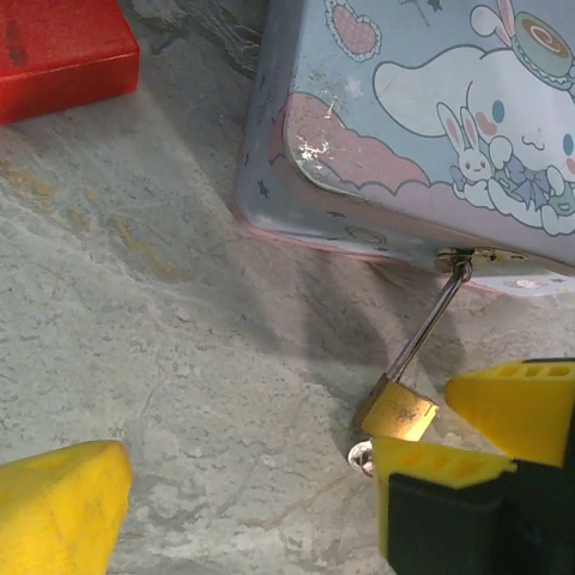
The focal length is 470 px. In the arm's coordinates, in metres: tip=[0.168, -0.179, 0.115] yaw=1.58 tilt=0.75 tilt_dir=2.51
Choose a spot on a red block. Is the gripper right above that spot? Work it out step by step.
Red block: pixel (40, 61)
Spot straight below the gripper: (233, 408)
Gap right in the image ≈ -0.068 m
Gap up in the image ≈ 0.108 m
Image right, in the arm's axes = (cos(yaw), sin(yaw)) = (cos(1.58), sin(1.58)) = (-0.009, 1.000)
Image up, in the arm's axes = (-sin(yaw), cos(yaw)) = (-1.000, -0.009)
Move = gap right · image right + gap up · image up = -0.068 · (-0.009, 1.000) + 0.108 · (-1.000, -0.009) = (-0.107, -0.069) m
New position = tip + move = (0.168, -0.179) + (-0.107, -0.069) = (0.061, -0.248) m
Length of the move = √((-0.107)² + (-0.069)²) = 0.127 m
Lined up (within 0.02 m)? 0.127 ≥ 0.02, so no
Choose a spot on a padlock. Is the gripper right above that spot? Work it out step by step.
Padlock: pixel (399, 411)
Spot straight below the gripper: (233, 408)
Gap right in the image ≈ 0.066 m
Gap up in the image ≈ -0.003 m
Image right, in the arm's axes = (cos(yaw), sin(yaw)) = (cos(1.58), sin(1.58)) = (-0.009, 1.000)
Image up, in the arm's axes = (-sin(yaw), cos(yaw)) = (-1.000, -0.009)
Move = gap right · image right + gap up · image up = 0.066 · (-0.009, 1.000) + (-0.003) · (-1.000, -0.009) = (0.002, 0.066) m
New position = tip + move = (0.168, -0.179) + (0.002, 0.066) = (0.170, -0.113) m
Length of the move = √(0.002² + 0.066²) = 0.066 m
Lined up (within 0.02 m)? 0.066 ≥ 0.02, so no
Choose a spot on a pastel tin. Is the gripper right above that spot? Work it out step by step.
Pastel tin: pixel (446, 107)
Spot straight below the gripper: (233, 408)
Gap right in the image ≈ 0.045 m
Gap up in the image ≈ 0.099 m
Image right, in the arm's axes = (cos(yaw), sin(yaw)) = (cos(1.58), sin(1.58)) = (-0.009, 1.000)
Image up, in the arm's axes = (-sin(yaw), cos(yaw)) = (-1.000, -0.009)
Move = gap right · image right + gap up · image up = 0.045 · (-0.009, 1.000) + 0.099 · (-1.000, -0.009) = (-0.099, 0.044) m
New position = tip + move = (0.168, -0.179) + (-0.099, 0.044) = (0.069, -0.135) m
Length of the move = √((-0.099)² + 0.044²) = 0.108 m
Lined up (within 0.02 m)? 0.108 ≥ 0.02, so no
